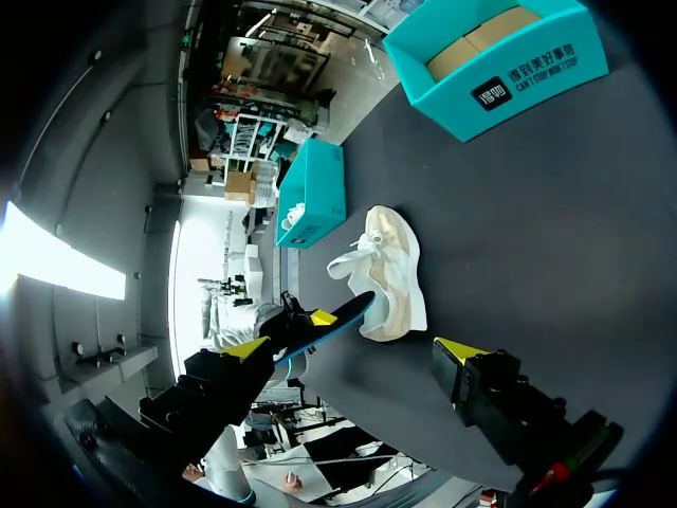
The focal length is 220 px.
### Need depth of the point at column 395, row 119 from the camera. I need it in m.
roughly 0.50 metres

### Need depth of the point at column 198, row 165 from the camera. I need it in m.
roughly 3.74 metres

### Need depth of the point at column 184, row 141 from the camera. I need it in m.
roughly 3.04 metres

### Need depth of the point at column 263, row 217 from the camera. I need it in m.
roughly 3.39 metres

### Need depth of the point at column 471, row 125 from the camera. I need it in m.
roughly 0.28 metres

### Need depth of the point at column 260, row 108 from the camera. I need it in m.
roughly 2.50 metres

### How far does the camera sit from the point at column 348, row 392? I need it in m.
roughly 0.62 metres

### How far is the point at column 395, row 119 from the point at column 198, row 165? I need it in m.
roughly 5.13 metres

